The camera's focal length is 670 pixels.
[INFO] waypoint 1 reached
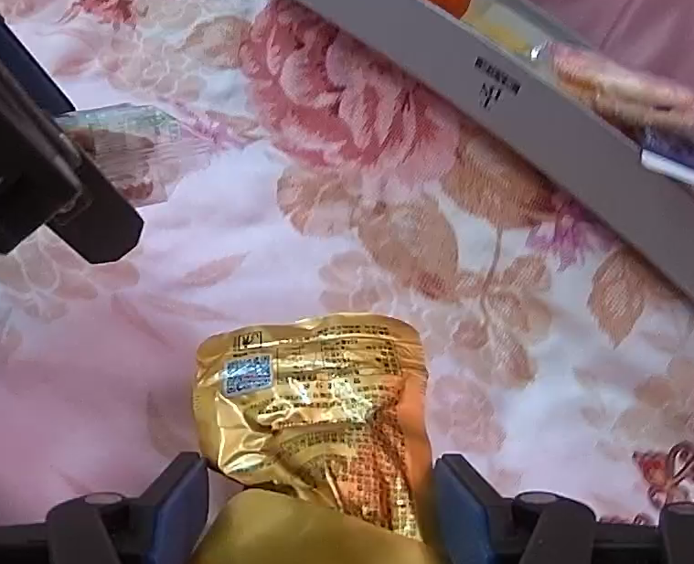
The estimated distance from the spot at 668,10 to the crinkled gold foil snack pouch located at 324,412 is 467 millimetres.
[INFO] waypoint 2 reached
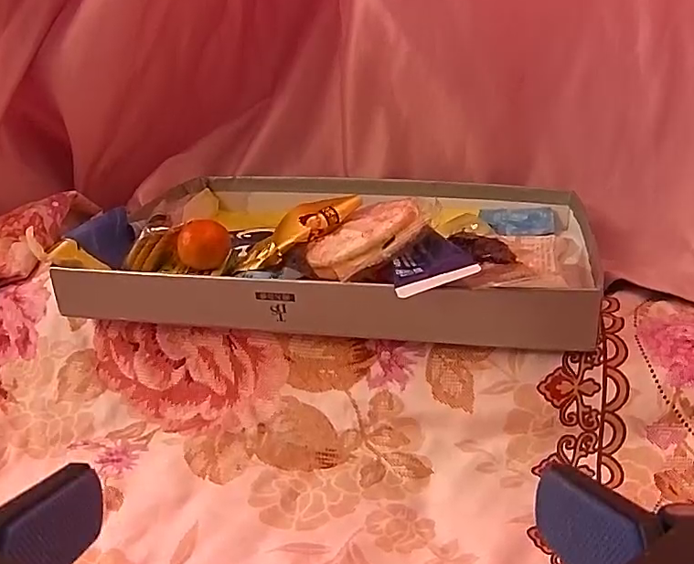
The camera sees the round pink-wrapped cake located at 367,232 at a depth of 381 millimetres.
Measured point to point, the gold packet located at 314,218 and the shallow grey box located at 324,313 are 65 millimetres apart.
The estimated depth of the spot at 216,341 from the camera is 425 millimetres.
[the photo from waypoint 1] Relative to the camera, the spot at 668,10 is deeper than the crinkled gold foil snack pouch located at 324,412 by 311 millimetres.
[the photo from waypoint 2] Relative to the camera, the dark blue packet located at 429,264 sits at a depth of 362 millimetres.
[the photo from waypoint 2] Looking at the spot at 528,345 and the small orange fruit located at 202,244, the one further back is the small orange fruit located at 202,244.
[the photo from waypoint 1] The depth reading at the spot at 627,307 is 279 millimetres.
